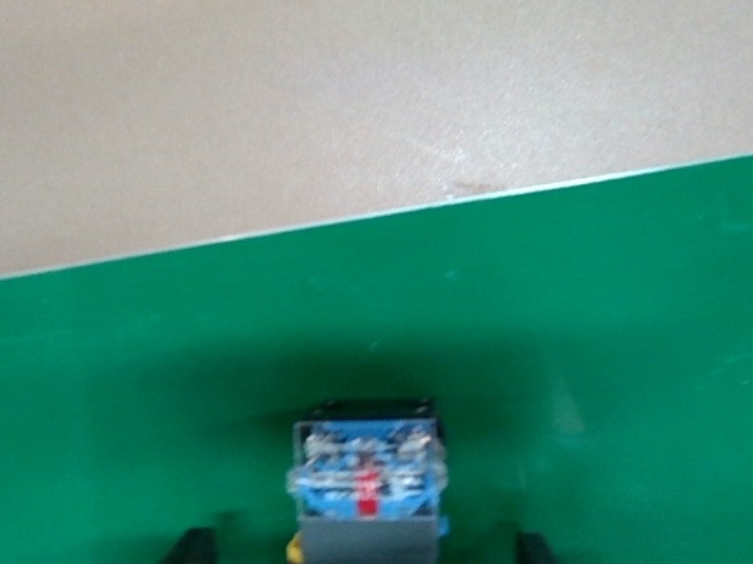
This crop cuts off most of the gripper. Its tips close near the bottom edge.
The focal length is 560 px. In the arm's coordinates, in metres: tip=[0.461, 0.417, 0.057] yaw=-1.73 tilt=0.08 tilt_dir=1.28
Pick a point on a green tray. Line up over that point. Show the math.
Green tray: at (635, 346)
Spot straight below the gripper: (370, 550)
Error right in the image ≈ 0.071 m
Error up in the image ≈ 0.060 m
Image right, in the arm's axes = (cos(yaw), sin(yaw)) = (cos(-1.73), sin(-1.73)) = (-0.159, -0.987)
Image up, in the arm's axes = (-sin(yaw), cos(yaw)) = (0.987, -0.159)
Move = error right × image right + error up × image up = 0.071 × (-0.159, -0.987) + 0.060 × (0.987, -0.159) = (0.048, -0.080) m
Goal = tip + move = (0.461, 0.417) + (0.048, -0.080) = (0.509, 0.337) m
Distance to move = √(0.048² + (-0.080)²) = 0.093 m
Lined up before the move (within 0.02 m)? 0.093 ≥ 0.02, so no
